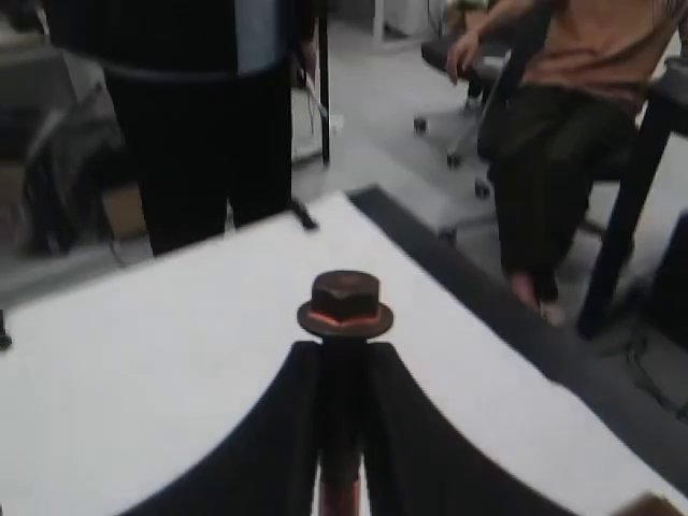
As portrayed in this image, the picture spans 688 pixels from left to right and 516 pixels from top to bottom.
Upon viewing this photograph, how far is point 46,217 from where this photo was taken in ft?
5.795

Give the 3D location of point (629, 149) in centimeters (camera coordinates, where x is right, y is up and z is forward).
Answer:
(73.1, 21.7, 137.3)

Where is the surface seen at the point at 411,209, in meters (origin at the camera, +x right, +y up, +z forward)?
(0.254, 0.097, 2.053)

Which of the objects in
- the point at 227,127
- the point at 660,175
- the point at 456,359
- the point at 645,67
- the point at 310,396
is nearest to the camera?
the point at 310,396

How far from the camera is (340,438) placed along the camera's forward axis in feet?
0.380

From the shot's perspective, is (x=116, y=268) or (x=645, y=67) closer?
(x=645, y=67)

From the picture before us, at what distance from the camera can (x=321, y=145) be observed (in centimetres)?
232.3

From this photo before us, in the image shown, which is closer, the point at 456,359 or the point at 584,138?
the point at 456,359

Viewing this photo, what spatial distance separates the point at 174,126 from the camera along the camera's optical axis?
0.968m

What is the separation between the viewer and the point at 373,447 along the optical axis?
9.8 centimetres

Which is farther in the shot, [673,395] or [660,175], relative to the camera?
[660,175]

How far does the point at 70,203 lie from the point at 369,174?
1.144 m

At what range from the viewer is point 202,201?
43.34 inches

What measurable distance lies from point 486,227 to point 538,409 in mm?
1483

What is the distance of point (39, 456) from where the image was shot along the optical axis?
1.610 feet

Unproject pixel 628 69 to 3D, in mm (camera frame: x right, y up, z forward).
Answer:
(705, 411, 1330)

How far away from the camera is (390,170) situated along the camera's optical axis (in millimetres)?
2283

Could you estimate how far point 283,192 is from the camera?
48.66 inches

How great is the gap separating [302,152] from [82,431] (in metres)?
1.890

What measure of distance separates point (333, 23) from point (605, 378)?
3.736 m

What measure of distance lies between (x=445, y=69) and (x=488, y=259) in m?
0.829

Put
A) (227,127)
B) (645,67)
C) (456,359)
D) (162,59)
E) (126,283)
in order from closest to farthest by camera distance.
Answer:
(456,359)
(126,283)
(162,59)
(227,127)
(645,67)

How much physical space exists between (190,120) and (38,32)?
0.895 m
